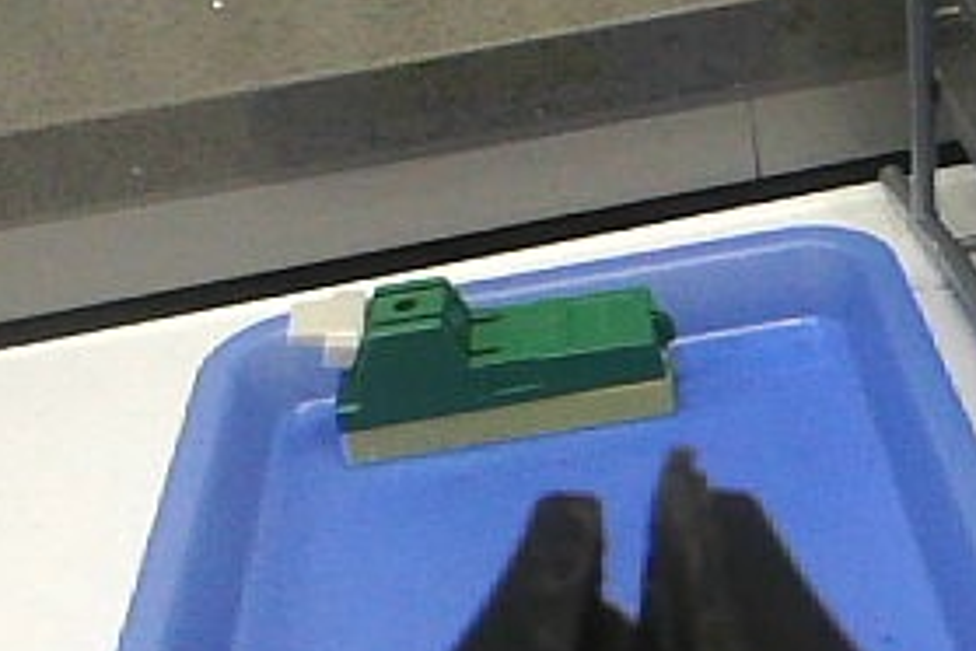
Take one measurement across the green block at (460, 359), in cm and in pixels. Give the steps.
Actual span ~ 11.7 cm
Edges: (342, 379), (670, 325)
Span in the image = sqrt((670 - 342)**2 + (379 - 325)**2) = 332 px
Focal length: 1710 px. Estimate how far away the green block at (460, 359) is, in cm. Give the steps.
Distance = focal length * actual span / span in the image = 1710 * 11.7 / 332 = 60.3 cm
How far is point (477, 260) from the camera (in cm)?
73.7
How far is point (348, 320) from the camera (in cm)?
60.3
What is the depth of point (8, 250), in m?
0.72
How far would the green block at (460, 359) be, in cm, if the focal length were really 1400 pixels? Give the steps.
Distance = focal length * actual span / span in the image = 1400 * 11.7 / 332 = 49.3 cm
